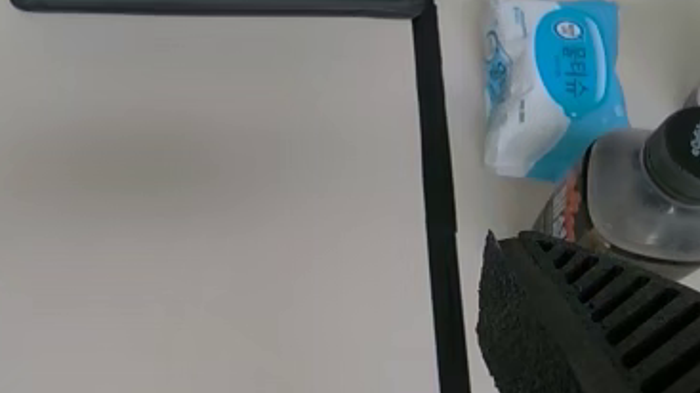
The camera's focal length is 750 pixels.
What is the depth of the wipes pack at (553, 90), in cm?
47.5
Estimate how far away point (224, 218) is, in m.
0.48
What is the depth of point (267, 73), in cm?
52.4
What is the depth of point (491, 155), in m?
0.47
